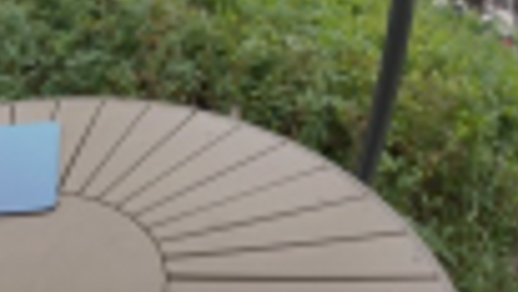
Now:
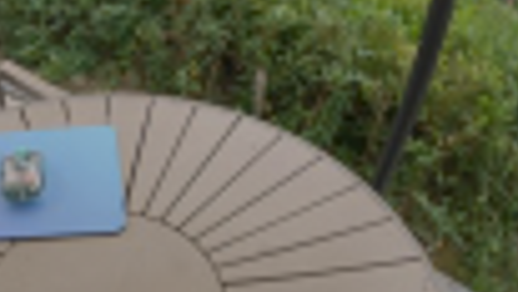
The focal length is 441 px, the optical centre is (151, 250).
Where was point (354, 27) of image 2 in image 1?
[325, 52]
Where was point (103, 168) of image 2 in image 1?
[41, 156]
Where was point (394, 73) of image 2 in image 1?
[368, 93]
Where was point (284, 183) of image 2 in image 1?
[240, 165]
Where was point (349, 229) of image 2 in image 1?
[317, 205]
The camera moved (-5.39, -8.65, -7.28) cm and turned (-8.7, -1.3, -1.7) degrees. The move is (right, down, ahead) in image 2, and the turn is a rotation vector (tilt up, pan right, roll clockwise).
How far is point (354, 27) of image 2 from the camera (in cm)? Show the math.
Match in image 1: (325, 52)
Lens distortion: too large to triangulate
Depth: about 138.6 cm
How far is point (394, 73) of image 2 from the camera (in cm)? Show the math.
Match in image 1: (368, 93)
Lens distortion: too large to triangulate
Depth: about 132.1 cm
